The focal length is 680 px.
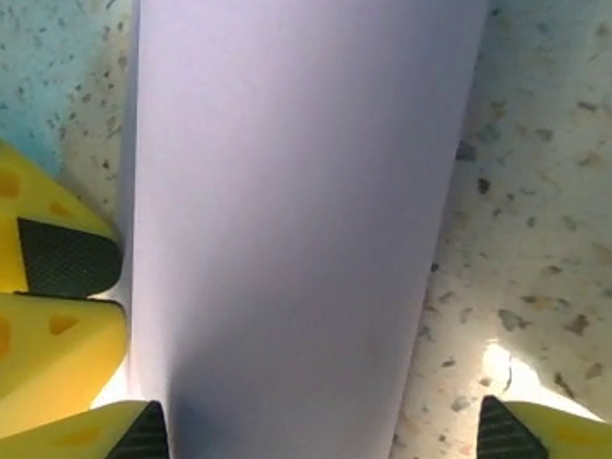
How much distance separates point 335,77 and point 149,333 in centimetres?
4.9

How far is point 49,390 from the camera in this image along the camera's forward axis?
0.12 metres

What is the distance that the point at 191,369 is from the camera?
94 mm

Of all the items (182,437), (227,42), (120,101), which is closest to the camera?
(227,42)

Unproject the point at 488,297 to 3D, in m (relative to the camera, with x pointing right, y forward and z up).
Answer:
(0.028, 0.106, -0.010)

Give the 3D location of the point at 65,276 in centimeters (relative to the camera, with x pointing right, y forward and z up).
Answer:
(-5.4, 15.3, -1.0)

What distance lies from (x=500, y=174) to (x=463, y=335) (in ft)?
0.09

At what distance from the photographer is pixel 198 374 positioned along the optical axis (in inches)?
3.68

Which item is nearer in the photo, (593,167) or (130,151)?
(593,167)

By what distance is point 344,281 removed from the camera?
0.09 metres

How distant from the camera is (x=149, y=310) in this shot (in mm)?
99

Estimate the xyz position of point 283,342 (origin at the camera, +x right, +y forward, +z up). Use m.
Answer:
(-0.003, 0.087, -0.014)

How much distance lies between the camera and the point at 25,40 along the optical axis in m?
0.16

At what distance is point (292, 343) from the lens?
87mm

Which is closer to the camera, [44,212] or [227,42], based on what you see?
[227,42]

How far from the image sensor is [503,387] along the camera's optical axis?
109 millimetres

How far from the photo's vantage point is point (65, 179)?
0.16 m

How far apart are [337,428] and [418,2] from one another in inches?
2.30

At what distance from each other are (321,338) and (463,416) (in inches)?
1.56

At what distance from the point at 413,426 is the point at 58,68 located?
108mm

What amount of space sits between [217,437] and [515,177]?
0.185 feet

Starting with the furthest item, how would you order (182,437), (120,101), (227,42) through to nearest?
(120,101)
(182,437)
(227,42)
